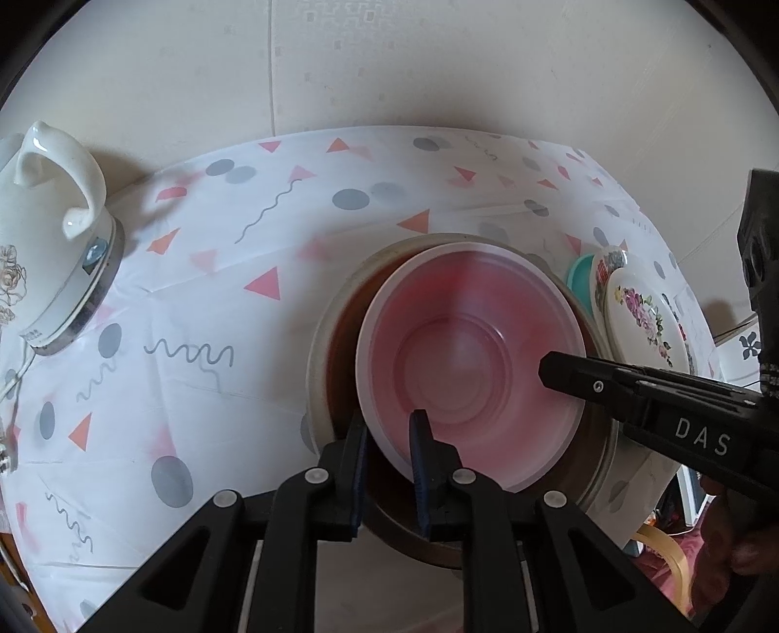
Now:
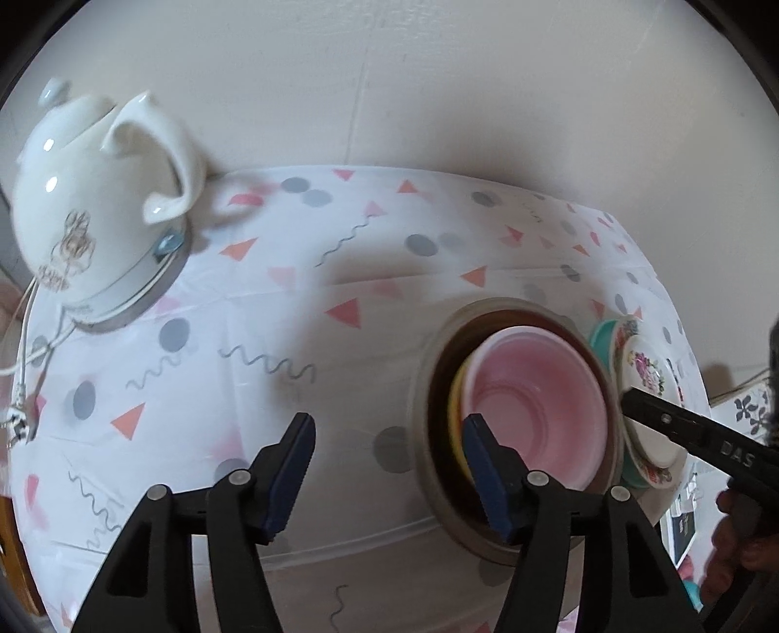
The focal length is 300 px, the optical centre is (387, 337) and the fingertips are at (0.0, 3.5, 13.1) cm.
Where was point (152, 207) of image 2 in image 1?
[68, 223]
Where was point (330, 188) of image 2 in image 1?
[255, 162]
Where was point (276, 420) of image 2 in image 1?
[199, 409]
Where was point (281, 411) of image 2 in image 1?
[203, 399]
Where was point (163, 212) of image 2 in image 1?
[78, 226]
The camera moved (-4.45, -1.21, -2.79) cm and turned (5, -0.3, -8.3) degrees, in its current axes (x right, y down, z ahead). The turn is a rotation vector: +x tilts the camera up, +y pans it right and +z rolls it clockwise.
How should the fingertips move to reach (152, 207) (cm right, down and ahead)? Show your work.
Match in image 1: (68, 223)
Lens distortion: too large to triangulate
Depth by eye: about 13.6 cm
Right of the camera: about -15.3 cm
Down from the camera: about -8.5 cm
From the fingertips = (right, down, depth) - fingertips = (-15.3, -8.5, 13.6) - (0.0, 3.5, 13.1) = (-15.3, -12.0, 0.5) cm
Between the fingers? no
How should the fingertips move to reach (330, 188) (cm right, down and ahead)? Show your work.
Match in image 1: (255, 162)
Lens distortion: too large to triangulate
Depth by eye: about 27.7 cm
Right of the camera: about -5.8 cm
Down from the camera: about -15.3 cm
From the fingertips = (right, down, depth) - fingertips = (-5.8, -15.3, 27.7) - (0.0, 3.5, 13.1) = (-5.8, -18.8, 14.6) cm
Between the fingers? no
